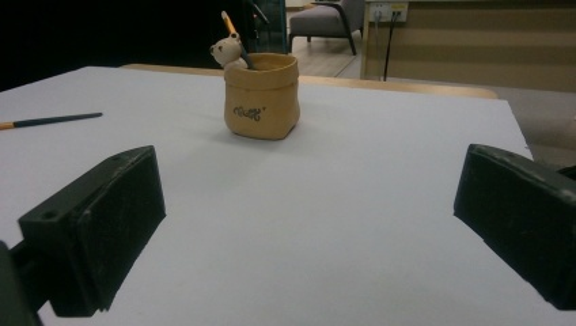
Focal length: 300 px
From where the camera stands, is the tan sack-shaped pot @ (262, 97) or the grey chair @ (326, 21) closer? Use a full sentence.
When the tan sack-shaped pot @ (262, 97) and the grey chair @ (326, 21) are compared by distance to the camera, the closer is the tan sack-shaped pot.
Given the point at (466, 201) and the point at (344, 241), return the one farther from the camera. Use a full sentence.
From the camera's viewpoint, the farther of the point at (466, 201) and the point at (344, 241) is the point at (344, 241).
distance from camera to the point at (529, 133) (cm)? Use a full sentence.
Relative to the camera, the point at (529, 133) sits at a depth of 163.8 cm.
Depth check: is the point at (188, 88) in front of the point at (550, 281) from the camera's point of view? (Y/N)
N.
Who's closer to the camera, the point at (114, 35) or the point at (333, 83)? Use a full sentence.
For the point at (114, 35) versus the point at (333, 83), closer to the camera is the point at (333, 83).
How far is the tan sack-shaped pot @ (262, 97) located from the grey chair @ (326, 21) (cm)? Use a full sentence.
distance from the tan sack-shaped pot @ (262, 97) to the grey chair @ (326, 21) is roughly 328.2 cm
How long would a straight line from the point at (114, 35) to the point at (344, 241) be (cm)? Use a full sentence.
The distance of the point at (114, 35) from the point at (344, 241) is about 162.1 cm.
